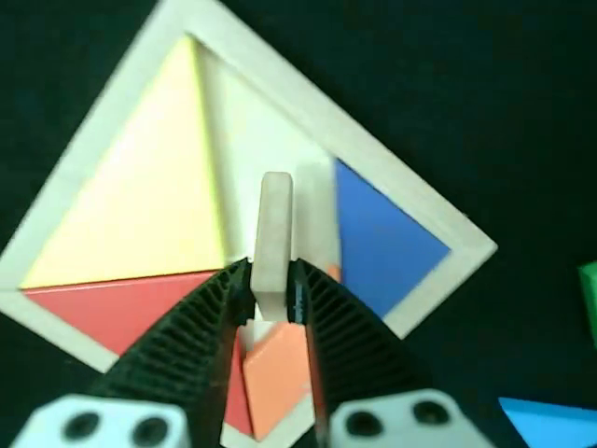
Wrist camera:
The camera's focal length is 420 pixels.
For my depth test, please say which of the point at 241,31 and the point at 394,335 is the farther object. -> The point at 241,31.
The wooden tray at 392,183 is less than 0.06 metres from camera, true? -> No.
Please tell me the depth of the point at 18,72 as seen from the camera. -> 0.128 metres.
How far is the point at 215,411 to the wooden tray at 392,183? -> 0.084 metres.
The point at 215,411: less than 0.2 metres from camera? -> Yes.
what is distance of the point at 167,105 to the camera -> 0.127 metres.
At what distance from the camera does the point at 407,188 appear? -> 0.136 metres.
